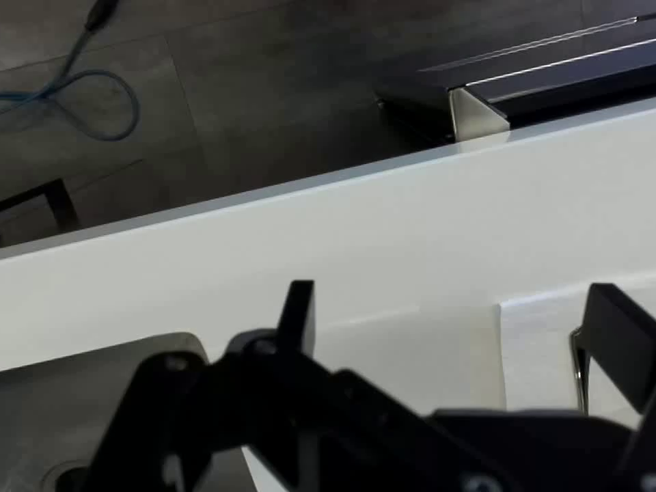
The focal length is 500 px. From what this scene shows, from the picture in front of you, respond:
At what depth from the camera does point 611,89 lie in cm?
38.8

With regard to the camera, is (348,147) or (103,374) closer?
(103,374)

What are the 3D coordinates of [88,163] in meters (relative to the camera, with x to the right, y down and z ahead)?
(-0.606, -0.209, 1.304)

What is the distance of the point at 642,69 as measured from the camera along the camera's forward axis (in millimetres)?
380

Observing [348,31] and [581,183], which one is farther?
[348,31]

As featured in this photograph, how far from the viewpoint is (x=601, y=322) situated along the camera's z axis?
0.146 m

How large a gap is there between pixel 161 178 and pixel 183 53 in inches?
12.32

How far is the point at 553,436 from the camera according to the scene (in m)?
0.088

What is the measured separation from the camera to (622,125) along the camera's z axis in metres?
0.343

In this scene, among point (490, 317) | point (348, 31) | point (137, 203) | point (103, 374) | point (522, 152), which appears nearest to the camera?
point (522, 152)

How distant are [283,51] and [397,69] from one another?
28.0 centimetres

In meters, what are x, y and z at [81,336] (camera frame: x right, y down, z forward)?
(-0.197, 0.073, 0.412)

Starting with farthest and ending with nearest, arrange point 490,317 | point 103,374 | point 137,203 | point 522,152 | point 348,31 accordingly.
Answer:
point 137,203 → point 348,31 → point 103,374 → point 490,317 → point 522,152

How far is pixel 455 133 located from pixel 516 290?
0.134 metres

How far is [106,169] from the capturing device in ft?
4.289

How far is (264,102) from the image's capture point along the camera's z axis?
125.2 centimetres

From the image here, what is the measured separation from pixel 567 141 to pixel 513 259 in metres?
0.093

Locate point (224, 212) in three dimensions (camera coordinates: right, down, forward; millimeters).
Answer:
(-76, -24, 375)

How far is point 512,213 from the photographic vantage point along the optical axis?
36.5 cm

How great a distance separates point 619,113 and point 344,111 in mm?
953

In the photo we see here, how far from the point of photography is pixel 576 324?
1.287ft

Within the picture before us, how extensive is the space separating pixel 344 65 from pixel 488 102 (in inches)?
35.32

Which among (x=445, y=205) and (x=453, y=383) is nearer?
(x=445, y=205)
